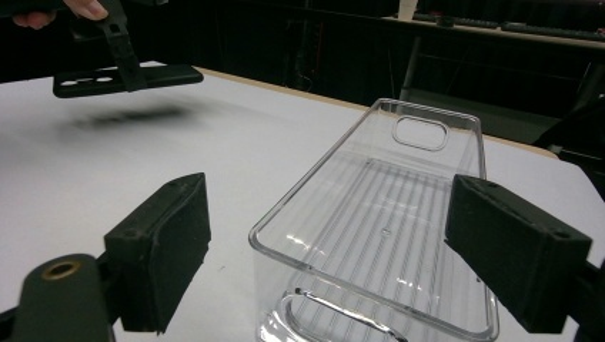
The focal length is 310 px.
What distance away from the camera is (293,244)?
0.626ft

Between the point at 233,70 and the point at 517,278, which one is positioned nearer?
the point at 517,278

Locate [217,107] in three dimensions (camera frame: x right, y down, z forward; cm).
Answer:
(-12.9, -9.6, 47.5)

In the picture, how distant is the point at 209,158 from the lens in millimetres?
338

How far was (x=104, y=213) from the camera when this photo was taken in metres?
0.248

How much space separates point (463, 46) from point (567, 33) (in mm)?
595

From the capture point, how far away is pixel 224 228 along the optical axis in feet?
0.799

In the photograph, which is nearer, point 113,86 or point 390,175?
point 390,175

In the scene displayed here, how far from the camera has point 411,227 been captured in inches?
10.34

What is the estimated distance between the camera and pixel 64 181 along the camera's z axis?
0.919 ft

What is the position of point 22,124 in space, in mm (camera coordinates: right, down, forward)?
(-337, -55, 370)

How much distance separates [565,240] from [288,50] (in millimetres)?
1891

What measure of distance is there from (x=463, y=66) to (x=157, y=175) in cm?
182.7

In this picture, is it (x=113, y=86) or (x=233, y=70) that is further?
(x=233, y=70)

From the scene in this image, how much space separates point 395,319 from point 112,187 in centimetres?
26.5

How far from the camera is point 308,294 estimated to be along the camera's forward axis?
132mm

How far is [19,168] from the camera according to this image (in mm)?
292

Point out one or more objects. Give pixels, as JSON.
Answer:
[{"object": "clear tray", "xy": [398, 193]}]
